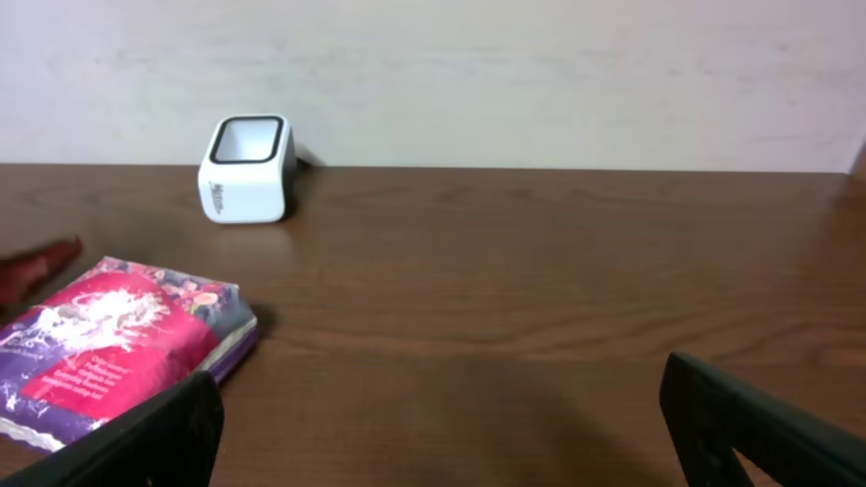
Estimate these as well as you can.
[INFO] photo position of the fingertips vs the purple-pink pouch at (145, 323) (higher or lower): Lower.
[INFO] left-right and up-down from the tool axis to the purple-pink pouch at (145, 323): Left by 6.7 inches, then down by 3.2 inches.
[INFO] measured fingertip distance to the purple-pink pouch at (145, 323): 9.4 inches.
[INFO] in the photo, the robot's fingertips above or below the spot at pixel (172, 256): Below.
